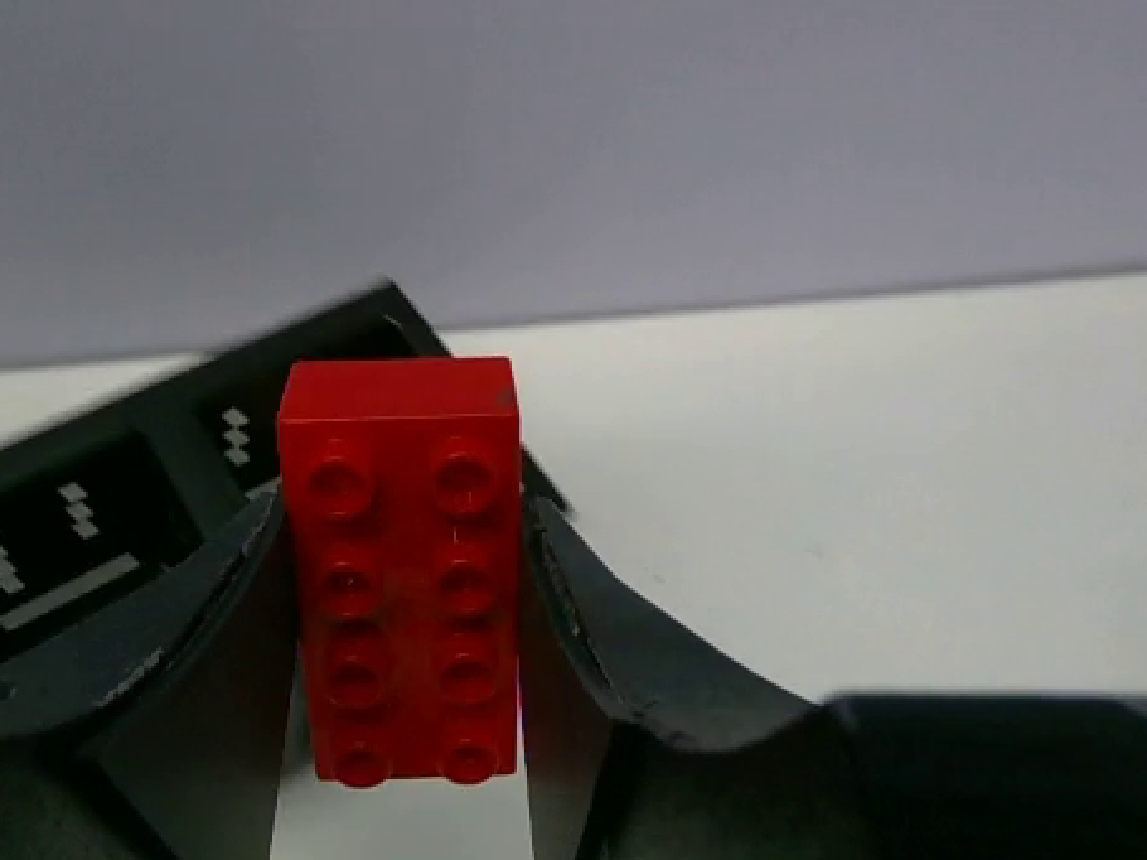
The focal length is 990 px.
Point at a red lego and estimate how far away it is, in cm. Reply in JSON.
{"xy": [397, 452], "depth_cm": 12.7}
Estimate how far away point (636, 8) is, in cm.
36.9
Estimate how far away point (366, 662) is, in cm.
13.6
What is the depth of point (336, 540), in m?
0.133
